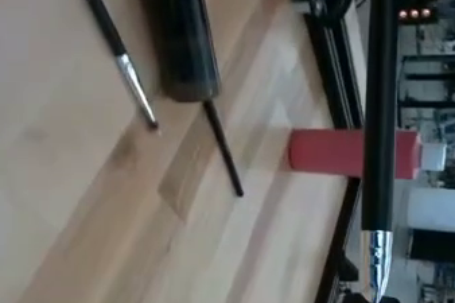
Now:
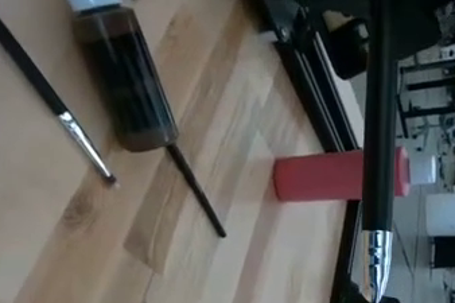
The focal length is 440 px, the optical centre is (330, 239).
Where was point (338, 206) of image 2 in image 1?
[340, 184]
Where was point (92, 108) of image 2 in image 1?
[145, 55]
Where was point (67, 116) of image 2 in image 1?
[125, 58]
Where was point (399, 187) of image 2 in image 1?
[408, 172]
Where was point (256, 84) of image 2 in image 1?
[283, 53]
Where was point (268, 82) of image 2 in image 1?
[294, 53]
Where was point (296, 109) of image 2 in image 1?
[315, 83]
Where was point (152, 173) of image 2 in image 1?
[188, 125]
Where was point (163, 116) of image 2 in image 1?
[210, 71]
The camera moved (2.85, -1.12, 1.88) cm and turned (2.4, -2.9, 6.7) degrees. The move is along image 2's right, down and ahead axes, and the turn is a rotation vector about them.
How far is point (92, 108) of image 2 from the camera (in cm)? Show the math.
Match in image 1: (145, 55)
Lens distortion: small
With the camera's turn undone = (145, 55) rotated by (-2.4, 2.9, -6.7) degrees = (155, 100)
Disparity in x = 155 - 92 = 63 px
Pixels from centre = 155 - 330 = -175 px
Depth = (focal length · move right - pixels from centre · move ahead) / disparity = (440 · 2.85 - (-175) · 1.88) / 63 = (1254 - (-329)) / 63 = 1583 / 63 = 25.1 cm
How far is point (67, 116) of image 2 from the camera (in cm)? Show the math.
Match in image 1: (125, 58)
Lens distortion: small
With the camera's turn undone = (125, 58) rotated by (-2.4, 2.9, -6.7) degrees = (137, 106)
Disparity in x = 137 - 67 = 70 px
Pixels from centre = 137 - 330 = -193 px
Depth = (focal length · move right - pixels from centre · move ahead) / disparity = (440 · 2.85 - (-193) · 1.88) / 70 = (1254 - (-362.84)) / 70 = 1616.84 / 70 = 23.1 cm
